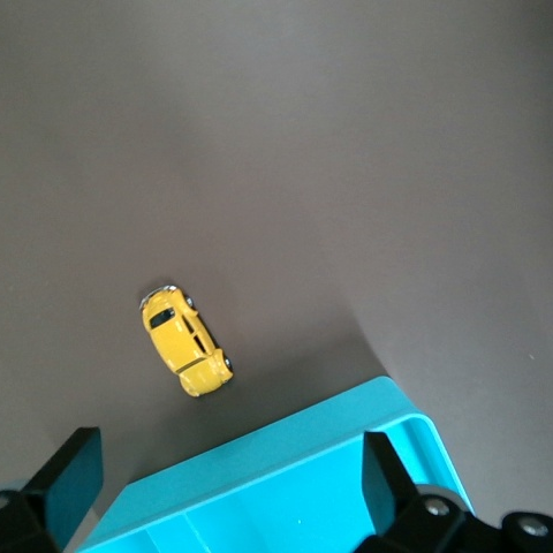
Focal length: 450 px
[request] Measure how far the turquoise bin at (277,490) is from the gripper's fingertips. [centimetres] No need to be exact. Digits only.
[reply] 33
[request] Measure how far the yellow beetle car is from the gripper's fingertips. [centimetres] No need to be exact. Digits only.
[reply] 24
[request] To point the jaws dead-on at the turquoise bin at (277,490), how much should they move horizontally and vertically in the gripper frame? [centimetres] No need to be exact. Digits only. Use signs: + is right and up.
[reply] (3, -19)
